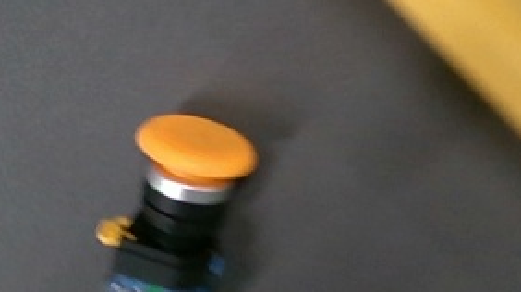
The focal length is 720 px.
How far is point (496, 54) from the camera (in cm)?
20.8
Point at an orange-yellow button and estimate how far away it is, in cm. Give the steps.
Location: (198, 150)
Endpoints: (141, 149), (254, 149)
Size in pixels = 254 - 141 = 113 px
Physical size ≈ 3.7 cm
Depth = focal length · physical size / size in pixels = 720 · 3.7 / 113 = 23.6 cm
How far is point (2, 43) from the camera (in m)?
0.248
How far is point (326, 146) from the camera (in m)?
0.253
